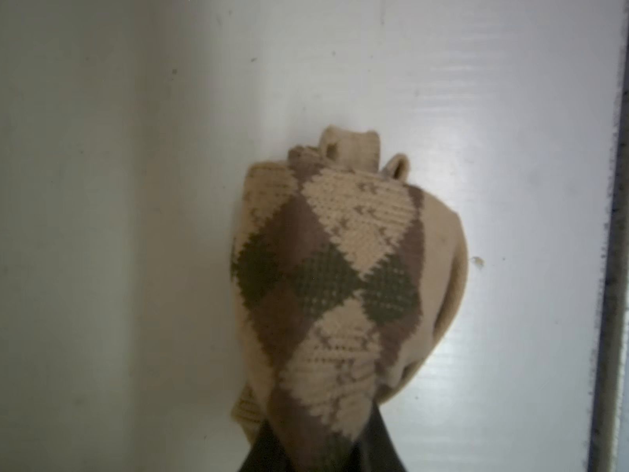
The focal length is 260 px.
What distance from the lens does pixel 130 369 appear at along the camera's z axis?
119mm

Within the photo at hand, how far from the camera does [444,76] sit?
3.95 inches

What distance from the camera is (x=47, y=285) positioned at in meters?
0.120

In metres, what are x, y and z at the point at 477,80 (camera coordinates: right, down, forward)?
(0.063, -0.056, 0.099)

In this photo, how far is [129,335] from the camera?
4.64 inches

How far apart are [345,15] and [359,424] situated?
0.128 m

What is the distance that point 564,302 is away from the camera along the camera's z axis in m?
0.101

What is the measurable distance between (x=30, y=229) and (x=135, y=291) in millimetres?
54

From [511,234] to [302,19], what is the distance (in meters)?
0.115

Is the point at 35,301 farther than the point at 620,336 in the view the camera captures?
Yes

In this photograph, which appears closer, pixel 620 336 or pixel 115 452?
pixel 620 336

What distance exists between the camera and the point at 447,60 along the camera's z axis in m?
0.100

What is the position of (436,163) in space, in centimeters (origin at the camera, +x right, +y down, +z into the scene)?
(4.8, -2.7, 10.2)

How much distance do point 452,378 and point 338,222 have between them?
88 mm

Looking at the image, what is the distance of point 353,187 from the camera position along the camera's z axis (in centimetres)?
6.7

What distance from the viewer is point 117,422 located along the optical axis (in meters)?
0.121
